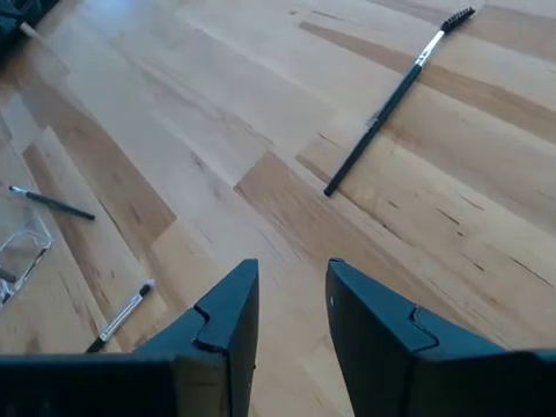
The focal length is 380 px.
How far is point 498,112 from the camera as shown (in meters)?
0.22

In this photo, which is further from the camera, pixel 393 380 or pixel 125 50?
pixel 125 50

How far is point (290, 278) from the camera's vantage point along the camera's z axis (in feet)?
0.74

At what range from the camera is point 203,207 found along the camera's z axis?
272 millimetres

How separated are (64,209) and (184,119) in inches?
5.37

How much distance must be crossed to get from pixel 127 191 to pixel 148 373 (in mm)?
300

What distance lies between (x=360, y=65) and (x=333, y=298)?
0.725 ft

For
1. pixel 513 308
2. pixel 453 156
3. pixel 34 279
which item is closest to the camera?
pixel 513 308

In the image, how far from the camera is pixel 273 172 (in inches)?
10.31

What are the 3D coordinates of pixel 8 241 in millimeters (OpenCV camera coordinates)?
(-256, 31, 342)

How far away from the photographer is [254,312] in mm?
86

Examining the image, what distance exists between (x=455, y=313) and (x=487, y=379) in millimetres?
161

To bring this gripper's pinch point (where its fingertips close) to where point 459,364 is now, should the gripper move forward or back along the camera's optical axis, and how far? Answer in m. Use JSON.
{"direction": "back", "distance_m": 0.061}

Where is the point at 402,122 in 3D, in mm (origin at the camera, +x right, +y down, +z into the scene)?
(79, -55, 241)

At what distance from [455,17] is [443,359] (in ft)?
0.87

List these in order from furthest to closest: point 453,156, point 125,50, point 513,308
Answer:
1. point 125,50
2. point 453,156
3. point 513,308

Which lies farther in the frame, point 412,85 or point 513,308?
point 412,85

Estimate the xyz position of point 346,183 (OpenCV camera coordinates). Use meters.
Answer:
(0.043, -0.016, 0.238)

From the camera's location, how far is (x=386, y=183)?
22.9 centimetres

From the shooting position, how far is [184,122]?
31.7cm

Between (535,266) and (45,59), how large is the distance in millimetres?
549

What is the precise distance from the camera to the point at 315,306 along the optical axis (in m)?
0.21

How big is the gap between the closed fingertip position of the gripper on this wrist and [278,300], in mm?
120

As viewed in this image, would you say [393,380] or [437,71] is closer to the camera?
[393,380]

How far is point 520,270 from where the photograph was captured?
0.608 ft

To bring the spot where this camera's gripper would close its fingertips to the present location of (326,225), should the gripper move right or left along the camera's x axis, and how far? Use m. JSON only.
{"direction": "right", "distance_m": 0.023}

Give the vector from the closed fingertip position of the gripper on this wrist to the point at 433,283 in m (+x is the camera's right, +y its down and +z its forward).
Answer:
(0.074, 0.020, 0.088)
